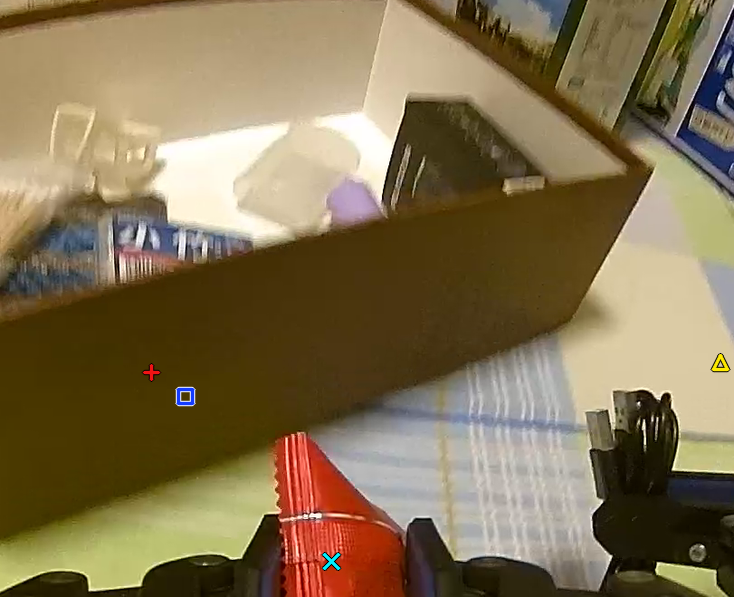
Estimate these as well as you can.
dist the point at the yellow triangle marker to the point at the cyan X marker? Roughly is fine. around 372 millimeters
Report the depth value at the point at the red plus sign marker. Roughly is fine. around 219 millimeters
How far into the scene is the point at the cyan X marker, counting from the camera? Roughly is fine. around 127 millimeters
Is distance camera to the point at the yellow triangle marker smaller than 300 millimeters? nope
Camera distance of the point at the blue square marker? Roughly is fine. around 239 millimeters
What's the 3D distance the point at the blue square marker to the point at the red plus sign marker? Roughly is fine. around 23 millimeters
